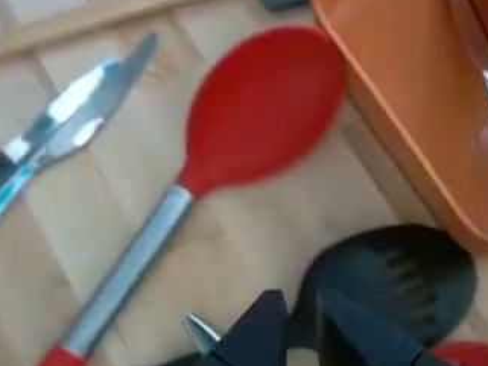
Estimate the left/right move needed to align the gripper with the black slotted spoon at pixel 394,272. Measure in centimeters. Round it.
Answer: About 6 centimeters to the right, I think.
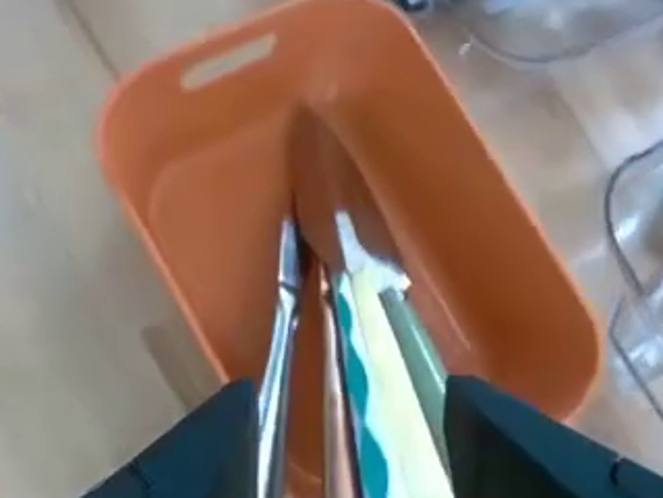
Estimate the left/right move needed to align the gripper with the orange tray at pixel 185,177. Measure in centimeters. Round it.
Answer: About 7 centimeters to the left, I think.
